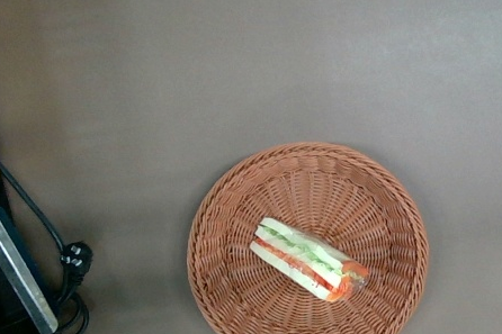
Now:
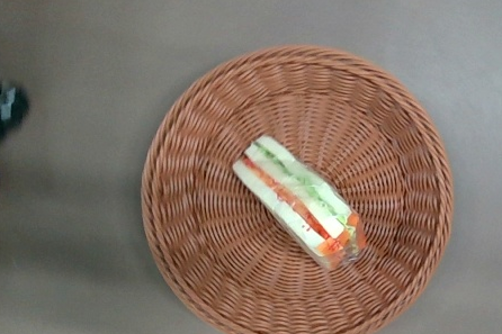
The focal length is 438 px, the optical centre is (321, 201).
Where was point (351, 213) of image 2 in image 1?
[344, 262]
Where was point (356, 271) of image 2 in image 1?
[369, 291]
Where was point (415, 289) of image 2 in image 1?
[416, 293]
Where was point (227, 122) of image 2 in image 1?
[235, 215]
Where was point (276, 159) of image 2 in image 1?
[279, 234]
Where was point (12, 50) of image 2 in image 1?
[67, 216]
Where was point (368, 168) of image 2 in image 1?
[351, 213]
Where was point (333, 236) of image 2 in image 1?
[336, 286]
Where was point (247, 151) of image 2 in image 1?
[256, 232]
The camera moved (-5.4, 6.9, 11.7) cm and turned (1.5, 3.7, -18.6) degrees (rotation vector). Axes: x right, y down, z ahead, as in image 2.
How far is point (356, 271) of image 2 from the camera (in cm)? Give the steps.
Same point in image 1: (369, 291)
Lens distortion: small
Corrected for the turn = (369, 291) rotated by (-1.5, -3.7, 18.6) degrees = (308, 309)
Disparity in x = 308 − 356 = -48 px
Pixels from centre = 308 − 321 = -13 px
Depth = (focal length × move right − pixels from centre × move ahead) / disparity = (438 × (-5.4) − (-13) × 11.7) / (-48) = (-2365.2 − (-152.1)) / (-48) = -2213.1 / (-48) = 46.1 cm
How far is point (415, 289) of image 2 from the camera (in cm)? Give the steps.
Same point in image 1: (416, 293)
Lens distortion: small
Corrected for the turn = (416, 293) rotated by (-1.5, -3.7, 18.6) degrees = (352, 325)
Disparity in x = 352 − 415 = -63 px
Pixels from centre = 352 − 321 = 31 px
Depth = (focal length × move right − pixels from centre × move ahead) / disparity = (438 × (-5.4) − 31 × 11.7) / (-63) = (-2365.2 − 362.7) / (-63) = -2727.9 / (-63) = 43.3 cm
